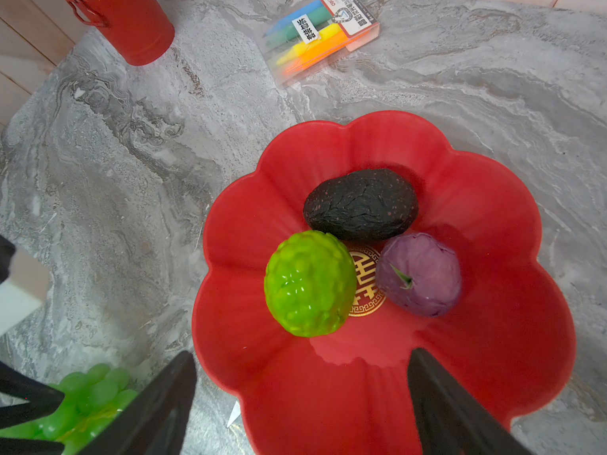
<question>In the wrist camera image, what side-to-side and up-down translation aligns the tool tip with the red scalloped fruit bowl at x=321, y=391, in cm?</question>
<answer>1.3 right, then 10.9 down</answer>
<question>If the hand keeps moving straight where it points, how far until the fingertips are level with the small purple fruit at x=418, y=265, in cm?</question>
<answer>8.5</answer>
<question>How much further along its pointing direction must the tool tip go to reach the level of the bumpy lime-green fruit at x=310, y=280, in cm?</question>
<answer>7.6</answer>
<question>how much do we translate the arm in the plane at right angles to the fingers to target the avocado
Answer in cm.</question>
<answer>4.3 right, then 0.1 up</answer>
<question>Does the end effector need a leftward or rightward shift to align with the gold emblem?</question>
<answer>right</answer>
<question>How big is the sideways gap from the hand to the small purple fruit at x=418, y=265, and which way, in cm?</question>
<answer>7.7 right</answer>
<question>Compute the lateral displacement of the bumpy lime-green fruit at x=310, y=280 from the center of the fingertips. Answer in cm.</question>
<answer>0.4 right</answer>
